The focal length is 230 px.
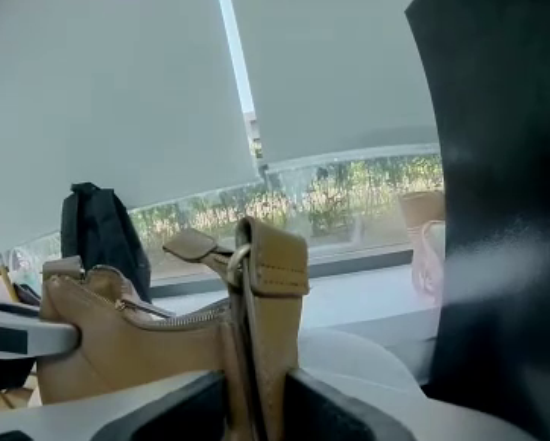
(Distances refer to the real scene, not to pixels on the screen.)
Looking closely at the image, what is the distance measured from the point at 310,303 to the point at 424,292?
1.044 ft

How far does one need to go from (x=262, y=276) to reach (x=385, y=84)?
2.489 ft

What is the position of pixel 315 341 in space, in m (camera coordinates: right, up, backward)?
(0.074, -0.213, -0.369)

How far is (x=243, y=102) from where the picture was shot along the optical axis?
68.1 cm

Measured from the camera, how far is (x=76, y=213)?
62.1cm

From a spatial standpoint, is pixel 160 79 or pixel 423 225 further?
pixel 160 79

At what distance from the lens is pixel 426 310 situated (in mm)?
474

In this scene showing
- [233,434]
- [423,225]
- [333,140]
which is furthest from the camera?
[333,140]

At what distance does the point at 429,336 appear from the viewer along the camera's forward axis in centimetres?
48.4

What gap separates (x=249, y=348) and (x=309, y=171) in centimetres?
78.4

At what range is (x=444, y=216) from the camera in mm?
542

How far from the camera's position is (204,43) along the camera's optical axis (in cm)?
63.8

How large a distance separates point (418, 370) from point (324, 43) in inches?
38.31

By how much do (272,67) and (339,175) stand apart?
421mm

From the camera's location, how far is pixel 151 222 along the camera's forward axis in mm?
875

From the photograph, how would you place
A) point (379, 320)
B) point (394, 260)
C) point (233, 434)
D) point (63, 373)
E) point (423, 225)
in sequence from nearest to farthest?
point (233, 434) < point (63, 373) < point (379, 320) < point (423, 225) < point (394, 260)

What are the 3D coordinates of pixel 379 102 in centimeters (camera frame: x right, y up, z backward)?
(30.6, 35.2, -62.4)

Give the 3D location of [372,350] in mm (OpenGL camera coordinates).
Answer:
(171, -217, -337)

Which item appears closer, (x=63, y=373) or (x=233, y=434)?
(x=233, y=434)

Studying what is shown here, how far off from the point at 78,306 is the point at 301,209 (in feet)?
2.512

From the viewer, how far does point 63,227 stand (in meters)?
0.614

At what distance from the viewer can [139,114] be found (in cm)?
66.9

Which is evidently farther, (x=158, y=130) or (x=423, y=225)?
(x=158, y=130)
